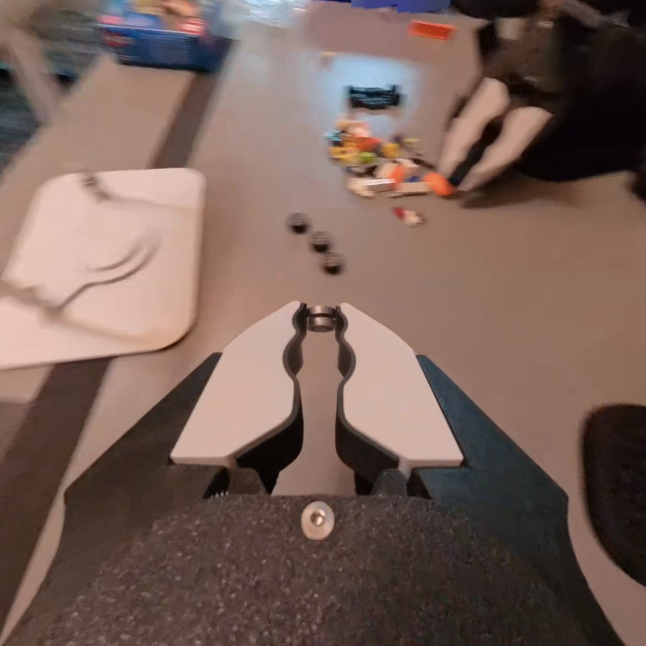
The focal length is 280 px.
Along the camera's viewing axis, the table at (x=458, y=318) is 26.8 cm out.
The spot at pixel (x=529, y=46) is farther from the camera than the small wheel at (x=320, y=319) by 13.1 cm.
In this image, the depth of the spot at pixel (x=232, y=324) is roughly 25.4 cm.
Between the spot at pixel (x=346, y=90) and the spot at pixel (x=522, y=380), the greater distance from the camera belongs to the spot at pixel (x=346, y=90).
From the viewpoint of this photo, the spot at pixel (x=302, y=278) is 27.9 cm away.
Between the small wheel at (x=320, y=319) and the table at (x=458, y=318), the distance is 18.7 cm.
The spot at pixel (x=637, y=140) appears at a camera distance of 35.4 cm.
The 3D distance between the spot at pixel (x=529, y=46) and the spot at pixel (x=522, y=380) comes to 31.0 cm.
